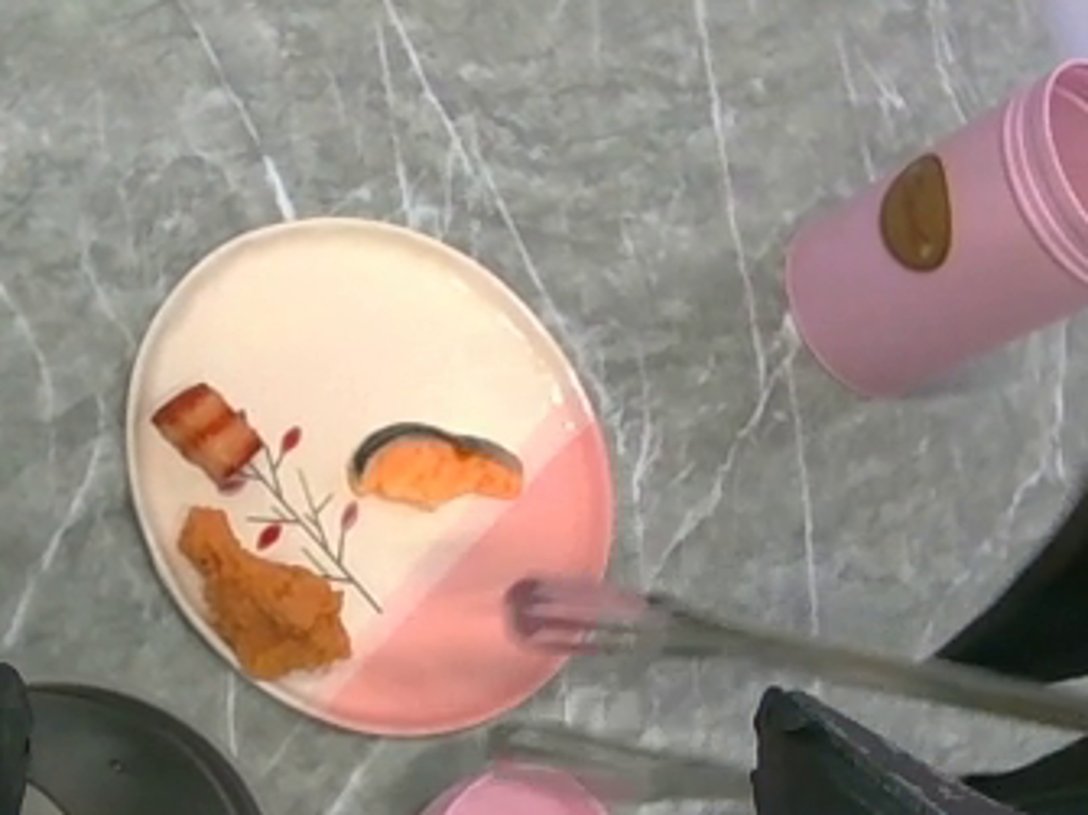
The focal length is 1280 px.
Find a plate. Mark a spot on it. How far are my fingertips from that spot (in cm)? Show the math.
Where the fingertips would meet: at (386, 711), depth ≈ 14.9 cm
Plate: at (345, 332), depth ≈ 50.7 cm
Forward = object depth − fingertip depth = 50.7 − 14.9 = 35.8 cm
Right of the fingertips ≈ -3.0 cm
Down from the fingertips ≈ -10.8 cm
Distance = √(forward² + right² + down²) = √(35.8² + (-3.0)² + (-10.8)²) = 37.5 cm
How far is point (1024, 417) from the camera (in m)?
0.742
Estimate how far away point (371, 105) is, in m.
0.553
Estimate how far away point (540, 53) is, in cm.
61.4
